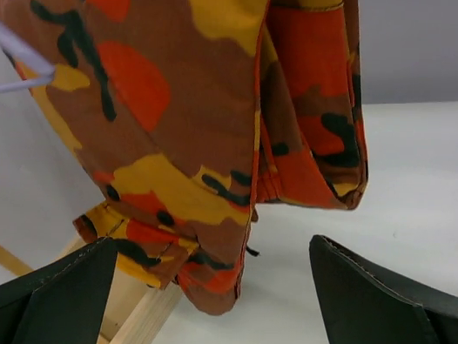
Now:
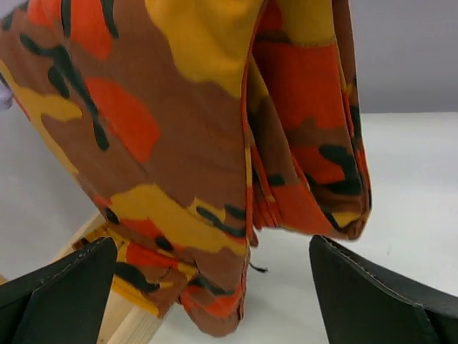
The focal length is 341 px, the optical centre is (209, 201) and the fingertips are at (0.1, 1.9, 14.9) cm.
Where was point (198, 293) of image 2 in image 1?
[197, 270]
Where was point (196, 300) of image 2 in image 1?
[195, 277]
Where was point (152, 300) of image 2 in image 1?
[154, 274]
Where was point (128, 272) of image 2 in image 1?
[129, 248]
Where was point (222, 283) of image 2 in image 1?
[223, 256]
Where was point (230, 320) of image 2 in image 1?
[227, 297]
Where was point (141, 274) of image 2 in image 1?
[142, 250]
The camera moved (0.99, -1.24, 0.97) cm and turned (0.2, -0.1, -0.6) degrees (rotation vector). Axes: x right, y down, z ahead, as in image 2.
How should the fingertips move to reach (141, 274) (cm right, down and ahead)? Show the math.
Match in image 1: (142, 250)
Lens distortion: too large to triangulate
Depth by eye ≈ 31.8 cm
Right of the camera = (x - centre x) * depth / focal length = (141 - 209) * 31.8 / 341 = -6.3 cm
Down from the camera = (y - centre y) * depth / focal length = (274 - 201) * 31.8 / 341 = 6.8 cm
From the fingertips = (right, down, depth) - fingertips = (-6.3, 6.8, 31.8) - (0.1, 1.9, 14.9) = (-6.4, 4.9, 16.9) cm
Between the fingers? no
